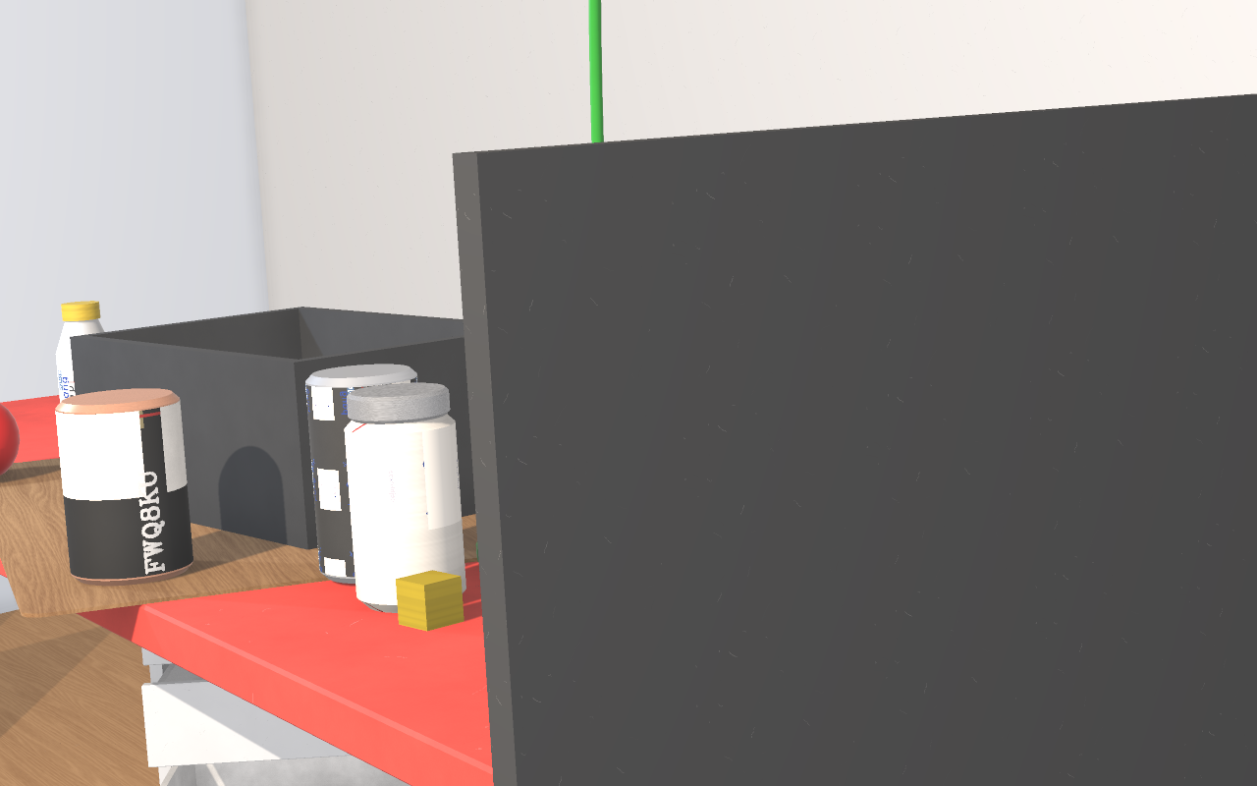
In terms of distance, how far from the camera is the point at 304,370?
1380 mm

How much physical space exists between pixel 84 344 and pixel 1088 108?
824 mm

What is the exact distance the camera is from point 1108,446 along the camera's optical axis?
1.064 m

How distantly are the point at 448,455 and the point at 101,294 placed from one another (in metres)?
3.999

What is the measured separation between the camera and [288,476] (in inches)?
55.00

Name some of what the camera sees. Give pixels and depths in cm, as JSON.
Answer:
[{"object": "block", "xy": [429, 600], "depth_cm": 117.6}]

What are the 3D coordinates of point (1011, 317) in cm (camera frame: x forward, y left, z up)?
(102.1, -17.9, 3.5)

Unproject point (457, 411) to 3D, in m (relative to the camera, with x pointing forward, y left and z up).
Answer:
(1.461, 0.114, -0.012)

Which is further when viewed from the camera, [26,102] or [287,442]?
[26,102]

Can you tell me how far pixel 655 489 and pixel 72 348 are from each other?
2.624 ft

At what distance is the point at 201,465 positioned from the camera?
1478 millimetres

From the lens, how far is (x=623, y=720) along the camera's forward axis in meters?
0.921

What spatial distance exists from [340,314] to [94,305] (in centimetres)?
22.7

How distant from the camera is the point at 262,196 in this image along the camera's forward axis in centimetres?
535.2

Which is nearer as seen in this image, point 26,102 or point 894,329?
point 894,329

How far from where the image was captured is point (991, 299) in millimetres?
1013

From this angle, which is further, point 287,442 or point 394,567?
point 287,442

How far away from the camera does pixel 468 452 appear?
4.822ft
